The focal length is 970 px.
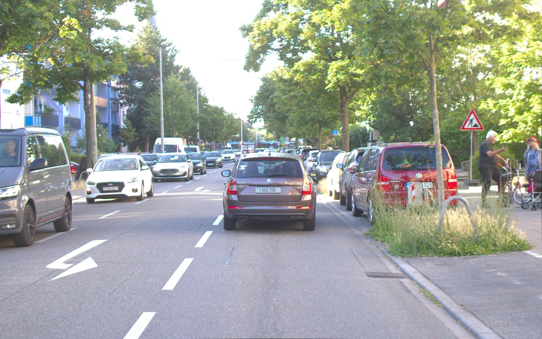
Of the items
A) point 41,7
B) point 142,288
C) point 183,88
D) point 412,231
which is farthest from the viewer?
point 183,88

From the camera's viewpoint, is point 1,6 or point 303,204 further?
point 1,6

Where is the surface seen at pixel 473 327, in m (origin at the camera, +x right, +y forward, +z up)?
(1.80, 8.52, -1.41)

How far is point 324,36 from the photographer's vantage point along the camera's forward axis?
32463mm

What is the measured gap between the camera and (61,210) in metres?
17.4

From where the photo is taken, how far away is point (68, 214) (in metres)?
18.1

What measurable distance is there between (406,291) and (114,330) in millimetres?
3887

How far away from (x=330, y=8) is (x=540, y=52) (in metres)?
7.57

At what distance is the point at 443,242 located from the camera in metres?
13.8

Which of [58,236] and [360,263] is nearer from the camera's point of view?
[360,263]

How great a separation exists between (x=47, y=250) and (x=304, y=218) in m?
4.55

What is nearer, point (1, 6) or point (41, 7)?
point (41, 7)

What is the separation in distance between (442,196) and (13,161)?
7154 millimetres

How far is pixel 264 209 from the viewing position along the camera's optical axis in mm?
16816

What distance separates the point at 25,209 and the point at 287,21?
65.4 ft

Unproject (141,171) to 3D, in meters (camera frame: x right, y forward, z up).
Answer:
(-4.10, 30.91, -0.16)

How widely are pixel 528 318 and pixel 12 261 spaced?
752 cm

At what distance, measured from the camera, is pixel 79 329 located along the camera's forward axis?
26.8 ft

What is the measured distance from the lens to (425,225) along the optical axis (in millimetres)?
14021

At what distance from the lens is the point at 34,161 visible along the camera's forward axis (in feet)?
53.4

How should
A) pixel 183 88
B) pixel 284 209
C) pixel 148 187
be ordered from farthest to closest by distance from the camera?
1. pixel 183 88
2. pixel 148 187
3. pixel 284 209

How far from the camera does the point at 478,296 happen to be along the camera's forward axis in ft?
33.4

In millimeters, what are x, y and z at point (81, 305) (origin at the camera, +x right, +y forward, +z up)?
(-1832, 9452, -1354)
